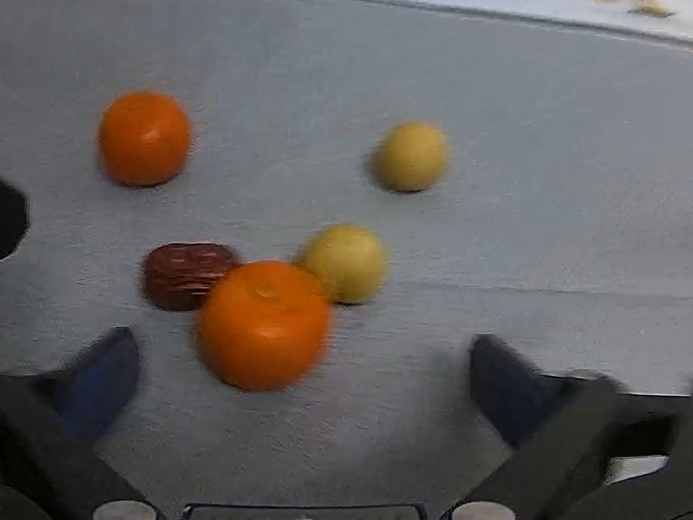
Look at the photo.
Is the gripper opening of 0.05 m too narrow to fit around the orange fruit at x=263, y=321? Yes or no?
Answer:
No
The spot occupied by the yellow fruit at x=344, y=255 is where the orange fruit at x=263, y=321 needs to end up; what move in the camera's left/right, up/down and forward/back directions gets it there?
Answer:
Right by 0.022 m; up by 0.016 m; forward by 0.021 m
